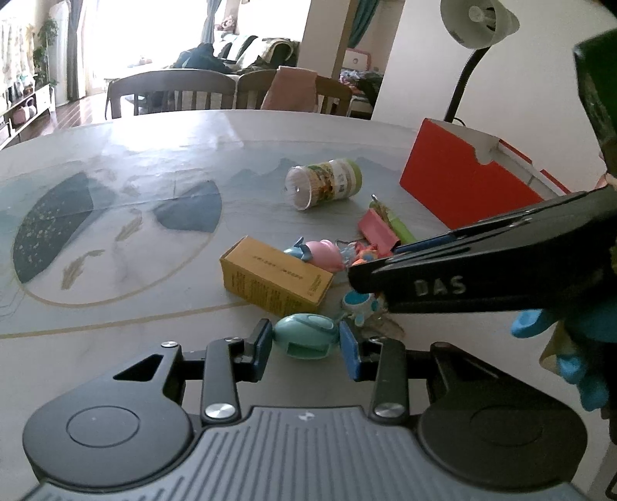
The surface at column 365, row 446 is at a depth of 0.049 metres.
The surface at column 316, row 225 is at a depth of 0.276 metres.
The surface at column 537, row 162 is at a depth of 0.545 metres.
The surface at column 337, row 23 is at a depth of 1.486 metres.
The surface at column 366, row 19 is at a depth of 3.267 metres.
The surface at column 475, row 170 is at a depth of 0.276 metres.
